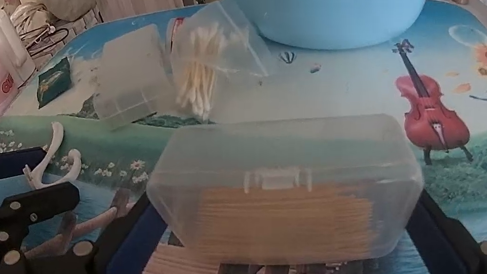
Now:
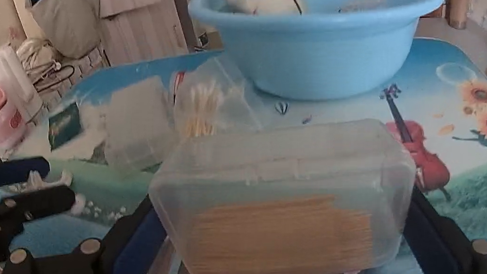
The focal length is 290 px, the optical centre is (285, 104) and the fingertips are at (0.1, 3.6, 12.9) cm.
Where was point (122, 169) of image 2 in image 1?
[113, 120]
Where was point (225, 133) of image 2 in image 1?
[227, 81]
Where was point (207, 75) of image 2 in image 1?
[208, 19]
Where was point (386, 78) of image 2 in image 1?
[398, 32]
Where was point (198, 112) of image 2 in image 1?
[197, 55]
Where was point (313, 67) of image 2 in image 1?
[324, 12]
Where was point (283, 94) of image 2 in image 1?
[290, 43]
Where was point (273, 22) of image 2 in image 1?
out of view
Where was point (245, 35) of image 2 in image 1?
out of view
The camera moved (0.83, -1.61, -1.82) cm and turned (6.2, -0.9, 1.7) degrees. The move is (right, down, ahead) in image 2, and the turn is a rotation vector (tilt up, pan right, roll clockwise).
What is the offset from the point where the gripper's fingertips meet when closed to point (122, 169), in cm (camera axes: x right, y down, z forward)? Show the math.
Match in image 1: (113, 120)
Lens distortion: too large to triangulate
Depth ≈ 19.6 cm
Right of the camera ≈ -12.7 cm
Down from the camera ≈ 5.1 cm
From the fingertips = (right, down, depth) − fingertips = (-12.7, 5.1, 19.6) − (0.1, 3.6, 12.9) = (-12.8, 1.5, 6.7) cm
Between the fingers? no
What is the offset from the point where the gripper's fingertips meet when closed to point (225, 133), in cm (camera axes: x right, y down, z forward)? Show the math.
Match in image 1: (227, 81)
Lens distortion: small
Corrected for the turn = (227, 81) rotated by (-6.2, 0.9, -1.7) degrees = (232, 114)
Parallax in y = 114 − 133 = -19 px
Pixels from centre = 114 − 104 = 10 px
Depth = (focal length × move down − pixels from centre × move ahead) / parallax = (290 × (-1.61) − 10 × (-1.82)) / (-19) = (-466.9 − (-18.2)) / (-19) = -448.7 / (-19) = 23.6 cm
Right of the camera = (x − centre x) × depth / focal length = (225 − 285) × 23.6 / 290 = -4.9 cm
Down from the camera = (y − centre y) × depth / focal length = (133 − 104) × 23.6 / 290 = 2.4 cm
From the fingertips = (right, down, depth) − fingertips = (-4.9, 2.4, 23.6) − (0.1, 3.6, 12.9) = (-5.0, -1.2, 10.7) cm
Between the fingers? no
